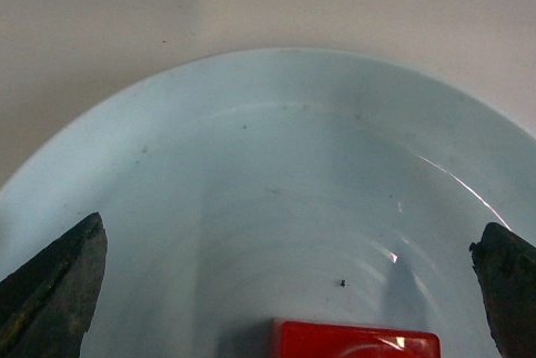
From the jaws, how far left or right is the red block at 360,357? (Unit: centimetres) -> 1.5 centimetres right
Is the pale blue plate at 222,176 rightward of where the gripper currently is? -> No
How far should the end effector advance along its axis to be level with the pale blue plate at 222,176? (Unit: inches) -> ~1.3 inches
